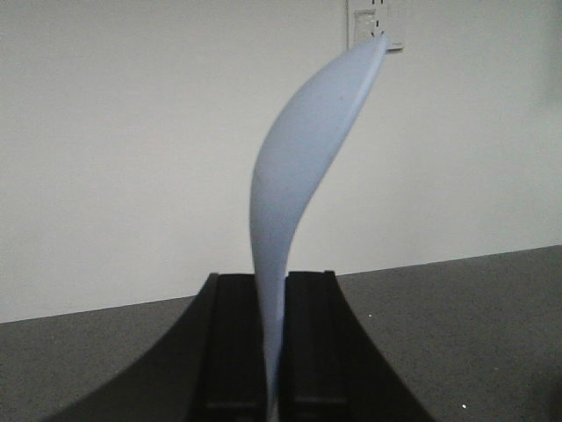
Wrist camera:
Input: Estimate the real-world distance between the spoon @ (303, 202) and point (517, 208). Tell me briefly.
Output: 79.4 centimetres
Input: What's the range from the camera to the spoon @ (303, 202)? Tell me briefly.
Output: About 8.8 centimetres from the camera.
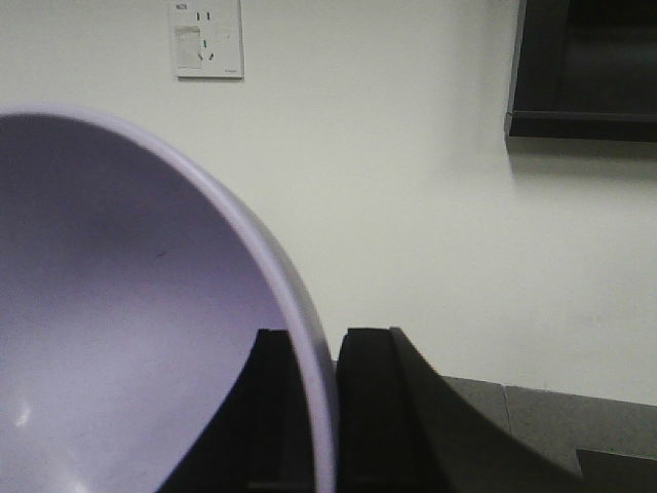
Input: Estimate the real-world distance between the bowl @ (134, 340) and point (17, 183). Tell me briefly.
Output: 5.5 centimetres
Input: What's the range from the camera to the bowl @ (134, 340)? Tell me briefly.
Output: About 15.5 centimetres from the camera.
